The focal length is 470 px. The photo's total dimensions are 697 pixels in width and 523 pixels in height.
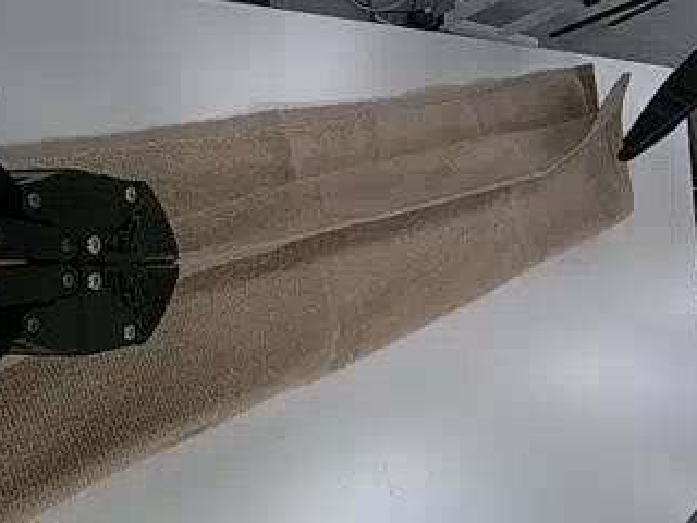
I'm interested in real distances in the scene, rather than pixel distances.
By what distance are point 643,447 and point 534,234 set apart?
13.31 inches

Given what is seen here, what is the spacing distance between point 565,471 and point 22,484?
449 mm

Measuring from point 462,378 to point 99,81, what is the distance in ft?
1.023

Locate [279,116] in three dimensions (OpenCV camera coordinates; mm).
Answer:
(-41, -85, 276)

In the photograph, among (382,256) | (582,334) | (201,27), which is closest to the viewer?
(201,27)

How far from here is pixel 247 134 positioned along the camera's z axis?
263 mm

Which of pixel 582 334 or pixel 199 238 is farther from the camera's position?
pixel 582 334

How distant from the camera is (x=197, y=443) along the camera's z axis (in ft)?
0.809

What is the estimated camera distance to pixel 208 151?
24.9 centimetres

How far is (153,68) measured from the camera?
0.236 m

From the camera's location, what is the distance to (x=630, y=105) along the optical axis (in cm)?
54.5

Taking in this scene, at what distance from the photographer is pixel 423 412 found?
1.135 feet

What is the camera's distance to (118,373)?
216 mm

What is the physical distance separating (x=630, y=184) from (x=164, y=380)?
497 mm

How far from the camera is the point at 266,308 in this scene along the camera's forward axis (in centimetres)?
26.4

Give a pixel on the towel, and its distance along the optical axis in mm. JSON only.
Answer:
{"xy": [412, 262], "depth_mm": 329}

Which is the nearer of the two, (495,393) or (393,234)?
(393,234)

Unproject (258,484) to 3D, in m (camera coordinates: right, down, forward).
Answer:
(-0.052, 0.127, 0.267)
